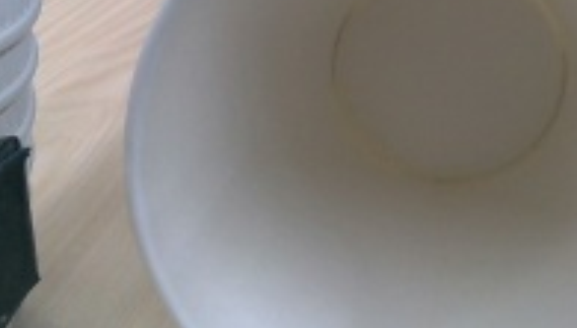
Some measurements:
how far away is the point at x=362, y=42 from the camera in this shot
Use centimeters. Round it. Say it as you would aloud. Answer: fourteen centimetres
How far is the point at x=72, y=243 from the point at x=214, y=166 in centimeters? Round it. Say it as you would aloud. Answer: sixteen centimetres
Length of the straight line joining the point at x=279, y=276 and the point at x=113, y=205 in centimeters? Round it. Say it as you would aloud. Answer: eighteen centimetres
In terms of distance to the camera, which is greater: the point at x=113, y=205 or the point at x=252, y=296? Answer: the point at x=113, y=205
What depth does the camera see the point at x=442, y=323 at in centimeters? Round it. Say it as you would aloud. Answer: eleven centimetres
